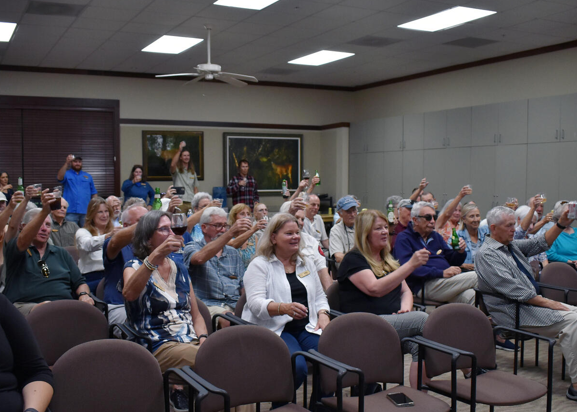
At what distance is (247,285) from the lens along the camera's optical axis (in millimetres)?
3408

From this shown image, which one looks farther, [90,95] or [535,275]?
[90,95]

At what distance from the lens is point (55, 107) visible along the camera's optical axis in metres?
10.5

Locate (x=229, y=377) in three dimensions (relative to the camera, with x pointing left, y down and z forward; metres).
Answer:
(0.27, 0.77, 2.58)

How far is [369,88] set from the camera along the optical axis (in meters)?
13.0

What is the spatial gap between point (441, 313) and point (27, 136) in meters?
9.25

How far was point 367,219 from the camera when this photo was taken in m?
3.76

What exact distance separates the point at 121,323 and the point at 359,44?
672cm

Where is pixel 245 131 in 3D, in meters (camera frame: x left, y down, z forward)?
(0.91, -1.58, 12.32)

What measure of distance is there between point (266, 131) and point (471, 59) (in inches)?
173

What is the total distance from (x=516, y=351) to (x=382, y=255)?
101 cm

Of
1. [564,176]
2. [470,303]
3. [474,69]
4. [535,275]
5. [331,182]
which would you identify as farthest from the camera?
[331,182]

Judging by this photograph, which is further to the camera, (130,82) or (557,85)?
(130,82)

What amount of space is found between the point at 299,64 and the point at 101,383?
8.98m

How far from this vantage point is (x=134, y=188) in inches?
405

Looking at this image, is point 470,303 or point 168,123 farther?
point 168,123

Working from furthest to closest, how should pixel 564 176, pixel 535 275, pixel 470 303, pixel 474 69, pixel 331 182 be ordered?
pixel 331 182 → pixel 474 69 → pixel 564 176 → pixel 535 275 → pixel 470 303

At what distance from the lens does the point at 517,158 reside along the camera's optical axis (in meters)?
9.52

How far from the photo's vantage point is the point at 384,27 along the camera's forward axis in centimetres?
809

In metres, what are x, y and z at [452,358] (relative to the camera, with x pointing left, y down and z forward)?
(-0.76, 0.72, 2.74)

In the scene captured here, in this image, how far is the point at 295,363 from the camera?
110 inches

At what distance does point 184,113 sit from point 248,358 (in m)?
9.61

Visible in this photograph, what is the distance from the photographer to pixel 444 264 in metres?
4.96
